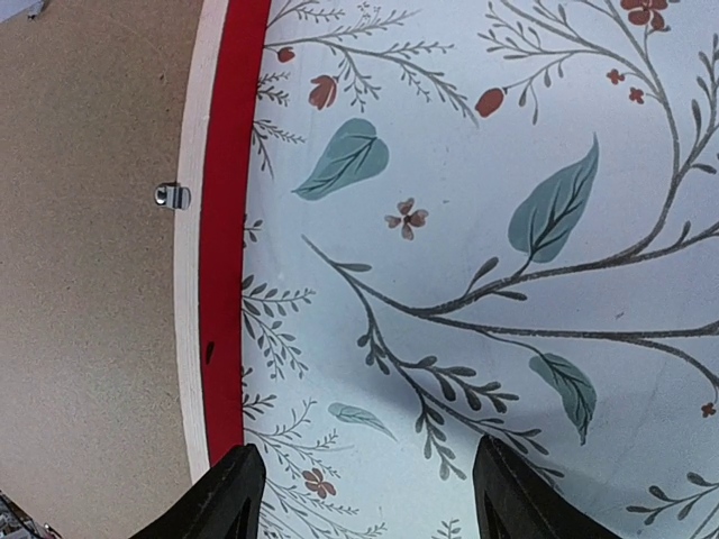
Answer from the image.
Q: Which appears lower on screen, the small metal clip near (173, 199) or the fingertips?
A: the fingertips
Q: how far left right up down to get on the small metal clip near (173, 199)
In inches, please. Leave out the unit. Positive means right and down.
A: -3, -2
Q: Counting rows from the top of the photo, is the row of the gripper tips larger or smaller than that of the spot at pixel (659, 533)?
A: smaller
